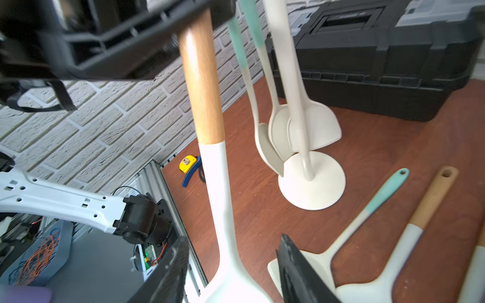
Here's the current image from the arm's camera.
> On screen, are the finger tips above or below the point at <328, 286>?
above
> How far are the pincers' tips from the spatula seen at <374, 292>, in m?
0.295 m
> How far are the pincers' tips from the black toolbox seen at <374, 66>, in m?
0.412 m
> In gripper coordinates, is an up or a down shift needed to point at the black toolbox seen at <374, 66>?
up
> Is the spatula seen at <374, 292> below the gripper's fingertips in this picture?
yes
